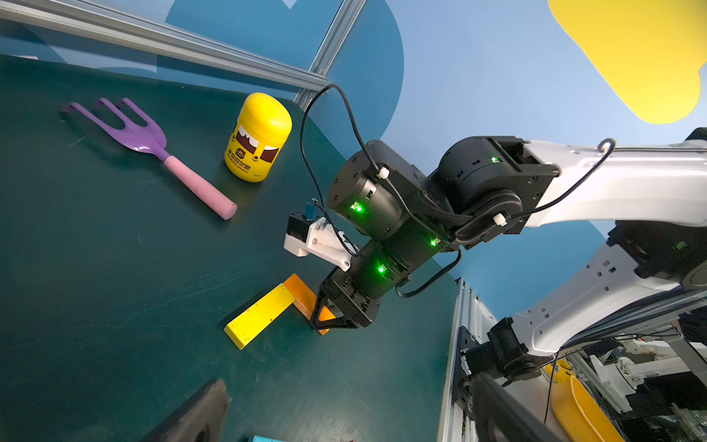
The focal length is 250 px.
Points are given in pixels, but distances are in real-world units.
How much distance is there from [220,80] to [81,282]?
0.418m

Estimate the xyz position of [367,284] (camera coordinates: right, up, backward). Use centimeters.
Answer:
(1.9, -5.0, -26.8)

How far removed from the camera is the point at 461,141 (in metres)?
0.223

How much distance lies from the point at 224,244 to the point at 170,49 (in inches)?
10.85

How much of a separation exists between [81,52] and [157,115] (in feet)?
0.316

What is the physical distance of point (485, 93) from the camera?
550 millimetres

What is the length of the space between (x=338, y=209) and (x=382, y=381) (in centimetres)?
26.3

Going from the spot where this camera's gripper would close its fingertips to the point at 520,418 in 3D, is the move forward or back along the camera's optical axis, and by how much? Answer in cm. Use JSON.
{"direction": "back", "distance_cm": 2.6}

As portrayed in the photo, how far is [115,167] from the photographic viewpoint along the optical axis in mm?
284

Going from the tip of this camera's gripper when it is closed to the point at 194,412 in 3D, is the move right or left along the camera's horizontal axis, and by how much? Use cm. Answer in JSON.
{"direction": "left", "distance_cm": 4.8}

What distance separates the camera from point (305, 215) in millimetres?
289

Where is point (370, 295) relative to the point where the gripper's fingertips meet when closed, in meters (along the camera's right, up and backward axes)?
(0.023, -0.011, -0.179)

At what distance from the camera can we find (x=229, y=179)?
0.378 metres

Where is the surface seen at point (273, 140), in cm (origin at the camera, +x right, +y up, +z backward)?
(-10.9, 12.6, -35.2)

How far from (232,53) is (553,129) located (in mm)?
646

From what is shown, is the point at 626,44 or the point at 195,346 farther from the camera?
the point at 626,44

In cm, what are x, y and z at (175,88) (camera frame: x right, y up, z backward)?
(-29.3, 23.2, -41.5)

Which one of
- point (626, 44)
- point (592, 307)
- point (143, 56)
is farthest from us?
point (626, 44)

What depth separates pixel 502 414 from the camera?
7.6 cm

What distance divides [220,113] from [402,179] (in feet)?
1.347

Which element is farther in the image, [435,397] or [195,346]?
[435,397]

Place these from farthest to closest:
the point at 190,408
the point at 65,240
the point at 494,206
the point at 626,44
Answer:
the point at 626,44 > the point at 65,240 > the point at 494,206 > the point at 190,408

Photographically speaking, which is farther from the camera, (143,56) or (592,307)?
(143,56)

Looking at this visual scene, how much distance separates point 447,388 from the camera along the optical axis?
1.420 ft

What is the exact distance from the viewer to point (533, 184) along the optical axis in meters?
0.195

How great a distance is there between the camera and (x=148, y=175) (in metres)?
0.303

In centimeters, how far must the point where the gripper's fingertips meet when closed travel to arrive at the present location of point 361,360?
27.9
